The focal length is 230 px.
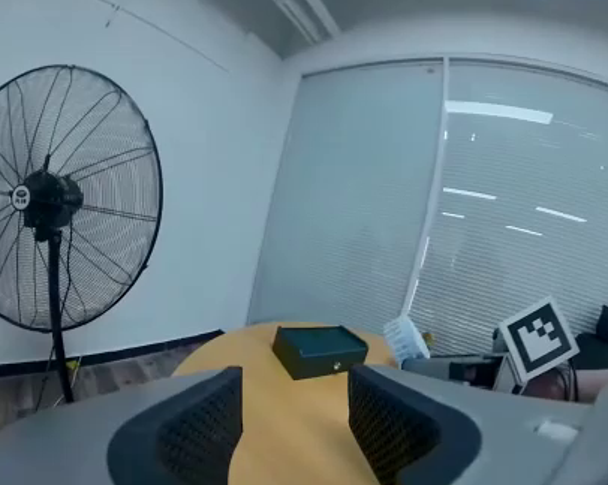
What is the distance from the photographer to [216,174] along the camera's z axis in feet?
5.038

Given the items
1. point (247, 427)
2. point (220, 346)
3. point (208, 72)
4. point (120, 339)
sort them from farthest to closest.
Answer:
point (208, 72), point (120, 339), point (220, 346), point (247, 427)

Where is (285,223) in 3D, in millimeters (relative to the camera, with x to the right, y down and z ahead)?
(-139, -140, 1675)

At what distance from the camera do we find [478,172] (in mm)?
1021

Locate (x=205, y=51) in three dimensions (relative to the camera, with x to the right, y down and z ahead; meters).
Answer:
(-0.697, -1.392, 1.289)

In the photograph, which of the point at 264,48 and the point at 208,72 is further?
the point at 264,48

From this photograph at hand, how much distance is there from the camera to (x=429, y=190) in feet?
3.801

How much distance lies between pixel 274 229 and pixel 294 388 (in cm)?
133.6

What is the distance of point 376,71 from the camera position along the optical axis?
1372 millimetres

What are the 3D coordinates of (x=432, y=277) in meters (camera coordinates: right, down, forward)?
(0.683, 0.184, 1.111)

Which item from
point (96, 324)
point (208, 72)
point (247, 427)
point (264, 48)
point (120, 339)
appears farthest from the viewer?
point (264, 48)

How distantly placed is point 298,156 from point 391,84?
83.2 cm

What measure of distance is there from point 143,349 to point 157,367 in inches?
6.83

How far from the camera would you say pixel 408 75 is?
1.251 meters

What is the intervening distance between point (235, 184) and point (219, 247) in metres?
0.496

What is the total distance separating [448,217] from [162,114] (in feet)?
5.824

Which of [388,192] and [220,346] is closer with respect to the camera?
[220,346]

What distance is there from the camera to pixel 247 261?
1.795m

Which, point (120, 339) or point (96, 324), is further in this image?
point (120, 339)

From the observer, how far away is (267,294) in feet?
5.614

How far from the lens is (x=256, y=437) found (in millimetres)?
315

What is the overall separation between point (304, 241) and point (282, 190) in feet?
1.494

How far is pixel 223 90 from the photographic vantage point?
4.815 feet
